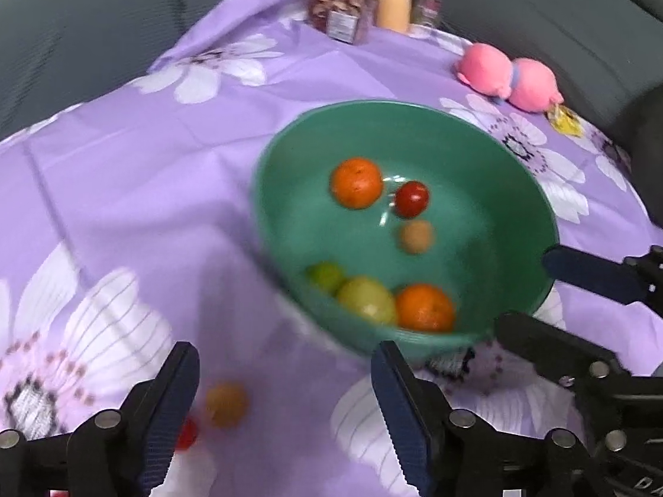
Query: When the red tomato at x=410, y=199 is moved to the pink toy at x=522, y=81, is the motion up or down in the image?
Result: up
Query: To get to the orange at x=355, y=180, does the purple flowered cloth at x=46, y=278 need to travel up or down in the frame?
Result: up
Query: From the viewpoint of the camera, is the pink toy to the right or left of the purple flowered cloth at x=46, y=278?
Result: right
Query: If the pink toy were pushed to the purple flowered cloth at x=46, y=278, would it move closer to the viewer or farther from the viewer?
Result: closer
Query: Which way, right or left, should the green bowl at x=490, y=215 be shifted to be centred horizontally in the image?
Result: left
Query: which direction does the green bowl at x=490, y=215 need to be dragged to reach the orange at x=355, y=180, right or left?
Result: left
Query: Considering only width, is the orange at x=355, y=180 narrow enough to pass between fingers opened to 4 inches?
Result: Yes
Query: To get the pink toy over to the red tomato at x=410, y=199, would it have to move closer to the camera or farther from the camera?
Result: closer
